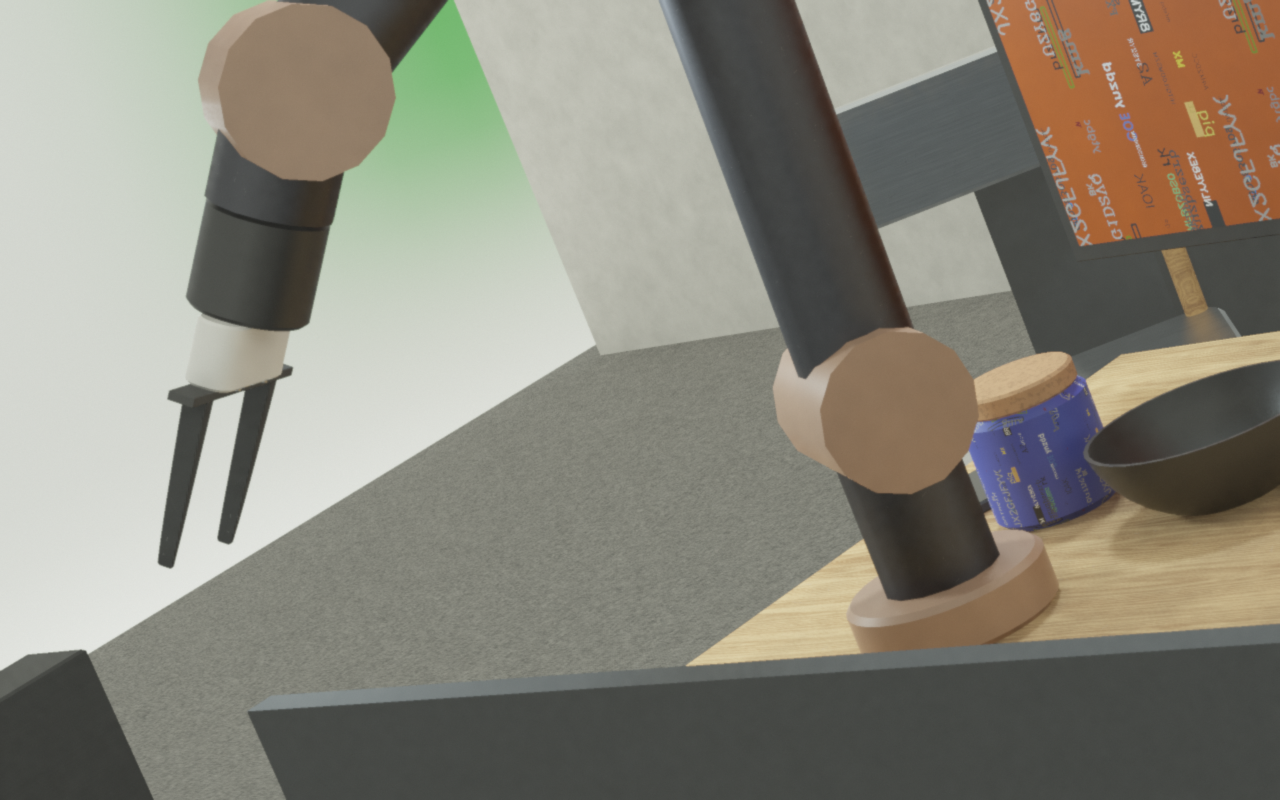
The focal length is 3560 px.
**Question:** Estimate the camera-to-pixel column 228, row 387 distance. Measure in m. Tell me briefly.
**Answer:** Around 2.01 m.

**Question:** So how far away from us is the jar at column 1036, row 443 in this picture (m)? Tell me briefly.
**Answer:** Approximately 2.28 m.

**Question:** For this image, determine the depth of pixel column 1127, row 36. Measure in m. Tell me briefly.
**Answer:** It's about 2.40 m away.

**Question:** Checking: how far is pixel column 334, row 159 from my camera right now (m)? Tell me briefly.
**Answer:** That's 1.96 m.

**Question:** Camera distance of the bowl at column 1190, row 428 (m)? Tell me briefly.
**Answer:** It's roughly 2.28 m from the lens.

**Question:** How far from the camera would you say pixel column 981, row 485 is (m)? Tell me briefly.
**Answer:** 2.43 m.

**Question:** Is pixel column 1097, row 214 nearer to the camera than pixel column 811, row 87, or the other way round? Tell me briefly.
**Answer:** Pixel column 811, row 87.

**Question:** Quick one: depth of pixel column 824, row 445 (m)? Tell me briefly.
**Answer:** 2.09 m or so.

